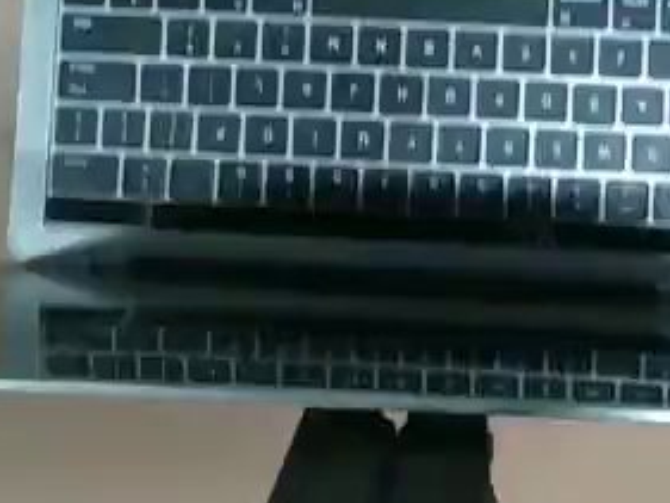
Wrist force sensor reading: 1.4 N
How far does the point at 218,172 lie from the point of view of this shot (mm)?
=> About 370 mm from the camera.
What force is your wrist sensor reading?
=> My wrist force sensor reads 1.4 N.
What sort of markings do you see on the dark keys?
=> Small, pale letters and symbols
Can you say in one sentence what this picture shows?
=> It shows an open laptop seen upside down from above, with dark gripper fingers at the bottom edge of the view.
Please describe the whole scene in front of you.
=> An open laptop with a silvery casing and black keys fills most of the view, and it appears upside down. Its dark, glossy screen reflects some of the keys. Below its edge, two dark gripper fingers show against a plain, pinkish-beige surface.
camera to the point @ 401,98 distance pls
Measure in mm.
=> Approximately 357 mm.
